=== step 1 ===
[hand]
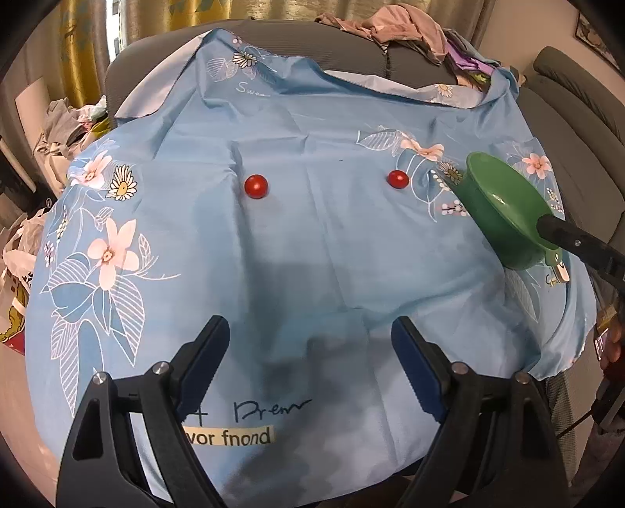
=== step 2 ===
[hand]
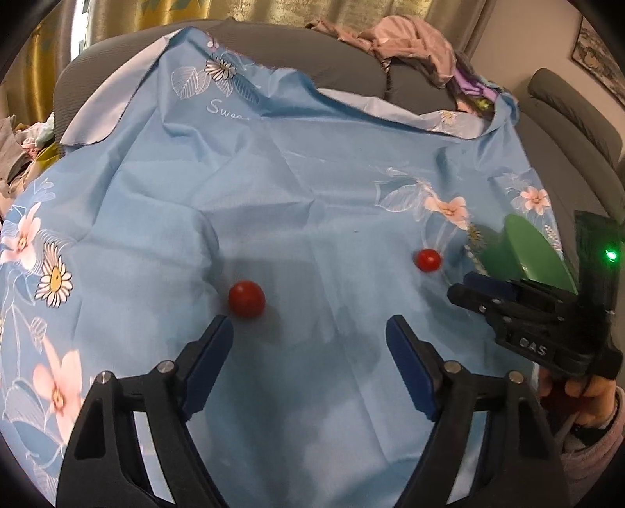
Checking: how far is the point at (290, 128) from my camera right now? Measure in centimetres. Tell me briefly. 37.2 cm from the camera.
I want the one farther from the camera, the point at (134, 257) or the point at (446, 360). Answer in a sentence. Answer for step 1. The point at (134, 257) lies farther out.
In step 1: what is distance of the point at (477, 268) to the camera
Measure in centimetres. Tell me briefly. 22.4 cm or so.
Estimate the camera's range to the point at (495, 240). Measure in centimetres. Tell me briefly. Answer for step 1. Somewhere near 23.3 cm.
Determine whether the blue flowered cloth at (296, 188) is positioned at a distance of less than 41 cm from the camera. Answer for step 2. Yes.
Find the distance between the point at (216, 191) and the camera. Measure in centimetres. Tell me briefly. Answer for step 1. About 23.3 cm.
